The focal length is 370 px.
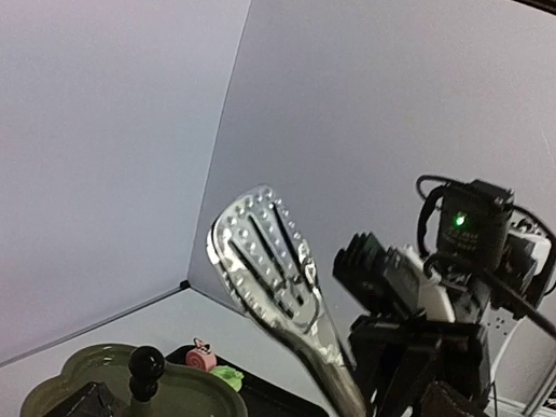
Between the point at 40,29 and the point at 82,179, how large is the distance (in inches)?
11.23

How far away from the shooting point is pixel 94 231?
67.9cm

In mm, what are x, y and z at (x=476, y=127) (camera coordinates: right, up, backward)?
(441, 181, -722)

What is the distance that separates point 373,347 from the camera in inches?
8.83

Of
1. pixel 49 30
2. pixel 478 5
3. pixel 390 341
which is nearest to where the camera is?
pixel 390 341

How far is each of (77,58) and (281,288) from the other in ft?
1.84

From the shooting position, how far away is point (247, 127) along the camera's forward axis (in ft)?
3.07

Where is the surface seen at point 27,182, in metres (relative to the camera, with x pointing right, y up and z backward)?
(-0.409, 0.045, -0.504)

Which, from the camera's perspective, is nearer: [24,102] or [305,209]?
[24,102]

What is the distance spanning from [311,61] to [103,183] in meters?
0.55

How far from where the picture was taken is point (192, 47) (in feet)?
2.49

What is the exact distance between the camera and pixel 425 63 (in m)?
0.75

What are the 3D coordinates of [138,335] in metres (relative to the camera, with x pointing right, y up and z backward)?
(-0.311, -0.283, -0.748)

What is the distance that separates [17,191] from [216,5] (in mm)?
595

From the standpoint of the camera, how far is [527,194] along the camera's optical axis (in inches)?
27.30

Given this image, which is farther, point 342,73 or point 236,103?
point 236,103

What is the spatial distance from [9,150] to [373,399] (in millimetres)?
576

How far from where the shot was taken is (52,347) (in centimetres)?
60.4

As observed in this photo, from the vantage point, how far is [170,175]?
2.785 feet

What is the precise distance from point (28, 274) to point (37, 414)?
1.404 feet

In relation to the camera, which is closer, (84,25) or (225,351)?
(84,25)

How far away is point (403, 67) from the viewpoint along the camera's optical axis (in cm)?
76.6

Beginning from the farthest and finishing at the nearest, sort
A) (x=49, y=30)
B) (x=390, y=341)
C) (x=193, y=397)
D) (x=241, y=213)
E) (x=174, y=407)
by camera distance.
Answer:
(x=49, y=30)
(x=193, y=397)
(x=174, y=407)
(x=390, y=341)
(x=241, y=213)
